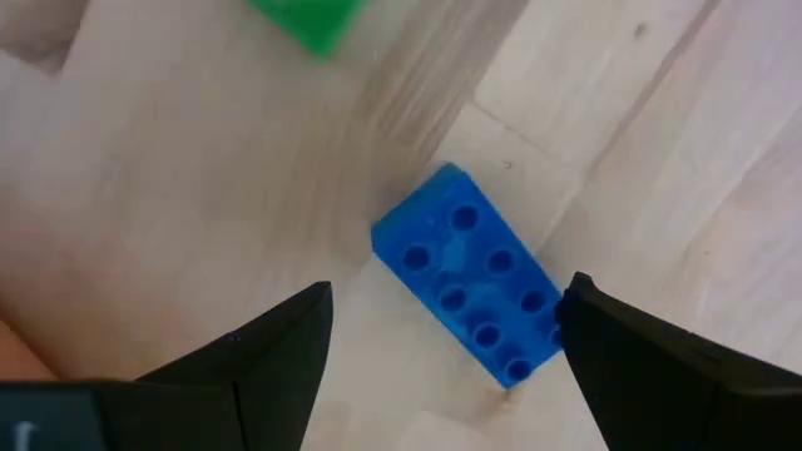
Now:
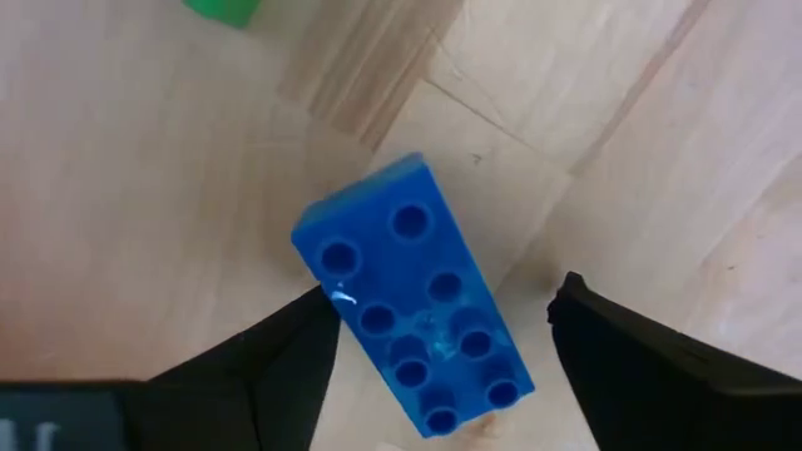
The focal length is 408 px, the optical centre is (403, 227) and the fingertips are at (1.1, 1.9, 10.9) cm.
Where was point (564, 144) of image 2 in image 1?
[576, 154]
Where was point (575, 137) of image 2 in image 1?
[585, 149]
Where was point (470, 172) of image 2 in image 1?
[503, 176]
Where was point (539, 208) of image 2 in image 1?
[558, 204]
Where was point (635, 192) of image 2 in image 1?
[631, 192]
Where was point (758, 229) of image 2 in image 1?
[727, 222]
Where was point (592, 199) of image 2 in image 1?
[598, 198]
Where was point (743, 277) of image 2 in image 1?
[716, 260]
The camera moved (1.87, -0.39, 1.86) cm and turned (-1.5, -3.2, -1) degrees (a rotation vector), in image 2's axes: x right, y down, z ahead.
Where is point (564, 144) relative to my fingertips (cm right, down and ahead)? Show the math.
Same point in image 1: (576, 154)
Lens distortion: small
With the camera's turn undone = (576, 154) rotated by (1.5, 3.2, 1) degrees = (606, 144)
Disparity in x = 606 - 564 = 42 px
Pixels from centre = 606 - 403 = 203 px
Depth = (focal length * move right - pixels from centre * move ahead) / disparity = (408 * 1.87 - 203 * 1.86) / 42 = (762.96 - 377.58) / 42 = 385.38 / 42 = 9.2 cm
Right of the camera = (x - centre x) * depth / focal length = (564 - 403) * 9.2 / 408 = 3.6 cm
Down from the camera = (y - centre y) * depth / focal length = (144 - 227) * 9.2 / 408 = -1.9 cm
Offset = (right, down, depth) - fingertips = (3.6, -1.9, 9.2) - (1.1, 1.9, 10.9) = (2.5, -3.8, -1.7) cm
Between the fingers? no
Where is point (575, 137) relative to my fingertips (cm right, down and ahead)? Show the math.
Same point in image 1: (585, 149)
Lens distortion: small
With the camera's turn undone = (585, 149) rotated by (1.5, 3.2, 1) degrees = (616, 139)
Disparity in x = 616 - 575 = 41 px
Pixels from centre = 616 - 403 = 213 px
Depth = (focal length * move right - pixels from centre * move ahead) / disparity = (408 * 1.87 - 213 * 1.86) / 41 = (762.96 - 396.18) / 41 = 366.78 / 41 = 8.9 cm
Right of the camera = (x - centre x) * depth / focal length = (575 - 403) * 8.9 / 408 = 3.8 cm
Down from the camera = (y - centre y) * depth / focal length = (137 - 227) * 8.9 / 408 = -2.0 cm
Offset = (right, down, depth) - fingertips = (3.8, -2.0, 8.9) - (1.1, 1.9, 10.9) = (2.7, -3.9, -2.0) cm
Between the fingers? no
